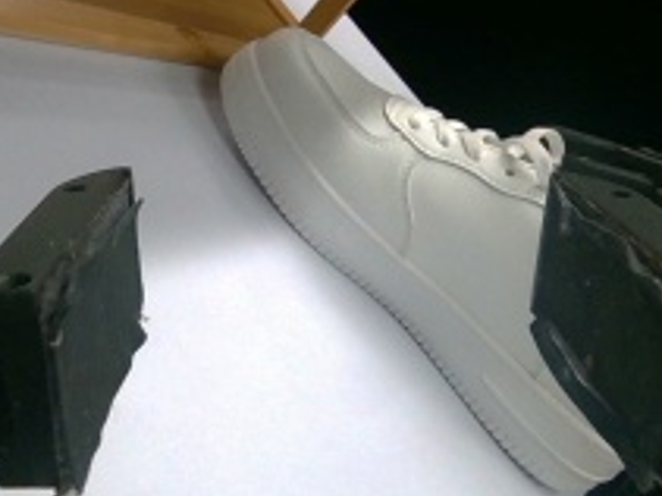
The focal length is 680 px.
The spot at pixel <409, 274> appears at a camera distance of thirty-two centimetres.
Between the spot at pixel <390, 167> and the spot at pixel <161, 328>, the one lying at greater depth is the spot at pixel <390, 167>.
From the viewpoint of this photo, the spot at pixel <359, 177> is thirty-one centimetres away.
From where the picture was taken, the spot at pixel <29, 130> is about twenty-four centimetres away.
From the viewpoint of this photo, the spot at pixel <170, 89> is thirty-three centimetres away.
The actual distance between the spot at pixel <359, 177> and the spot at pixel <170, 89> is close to ten centimetres.
